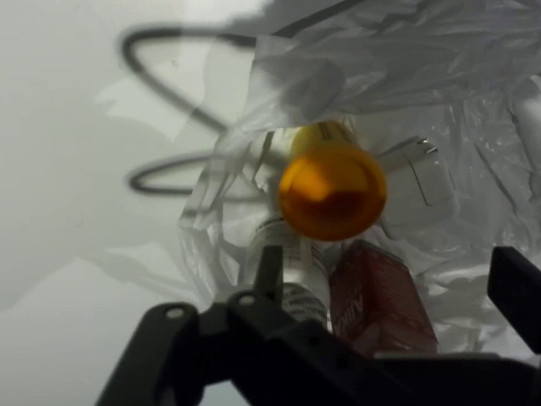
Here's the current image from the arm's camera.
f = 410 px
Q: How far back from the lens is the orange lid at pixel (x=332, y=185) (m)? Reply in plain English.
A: In camera coordinates, the orange lid at pixel (x=332, y=185) has a depth of 0.192 metres.
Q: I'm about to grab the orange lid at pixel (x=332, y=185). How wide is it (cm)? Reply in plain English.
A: The span of the orange lid at pixel (x=332, y=185) from edge to edge is 4.9 centimetres.
